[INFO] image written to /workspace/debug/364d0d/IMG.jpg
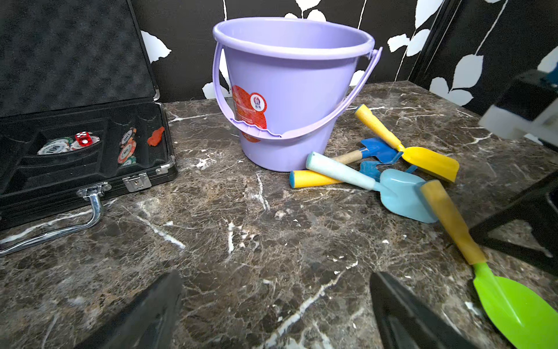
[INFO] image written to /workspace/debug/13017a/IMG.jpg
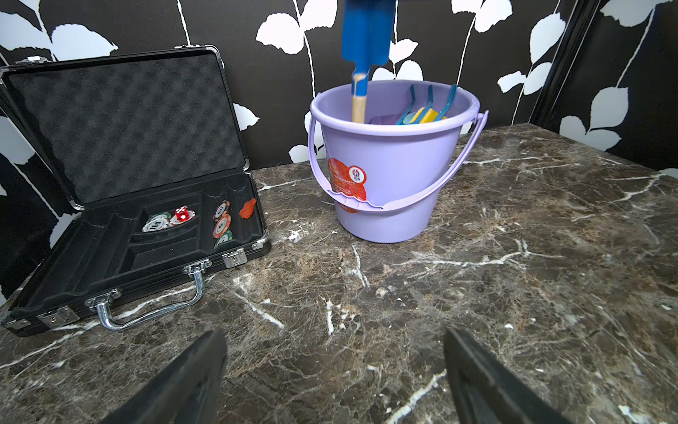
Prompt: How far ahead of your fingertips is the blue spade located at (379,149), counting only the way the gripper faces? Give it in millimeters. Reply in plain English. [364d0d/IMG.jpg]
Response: Depth-wise, along the approach, the blue spade located at (379,149) lies in front of the fingers by 284 mm.

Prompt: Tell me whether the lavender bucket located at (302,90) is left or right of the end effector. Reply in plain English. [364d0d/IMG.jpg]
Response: To grasp the lavender bucket located at (302,90), the jaws have to slide right.

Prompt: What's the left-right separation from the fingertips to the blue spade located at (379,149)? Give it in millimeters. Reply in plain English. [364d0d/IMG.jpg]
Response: The lateral move that lines the hand up with the blue spade located at (379,149) is 199 mm to the right.

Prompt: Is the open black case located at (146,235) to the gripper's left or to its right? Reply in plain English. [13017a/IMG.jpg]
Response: The open black case located at (146,235) is positioned to the gripper's left.

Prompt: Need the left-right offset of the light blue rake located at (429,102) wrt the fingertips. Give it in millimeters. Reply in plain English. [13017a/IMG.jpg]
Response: Lining my fingers up with the light blue rake located at (429,102) takes a sideways move of 148 mm to the right.

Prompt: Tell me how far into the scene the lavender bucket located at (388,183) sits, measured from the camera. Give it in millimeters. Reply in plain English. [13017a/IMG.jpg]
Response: Measured from the camera, the lavender bucket located at (388,183) is 281 mm away.

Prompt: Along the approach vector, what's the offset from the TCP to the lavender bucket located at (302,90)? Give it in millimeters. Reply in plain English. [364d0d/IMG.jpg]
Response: The along-axis distance from the fingertips to the lavender bucket located at (302,90) works out to 174 mm.

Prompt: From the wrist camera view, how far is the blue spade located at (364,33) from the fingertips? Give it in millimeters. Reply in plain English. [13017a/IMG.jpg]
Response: From the end effector fingertips to the blue spade located at (364,33) it is 260 mm.

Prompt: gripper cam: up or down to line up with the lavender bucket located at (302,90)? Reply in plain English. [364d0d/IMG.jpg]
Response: In the camera picture, the jaws need to travel toward the lavender bucket located at (302,90) by going up.

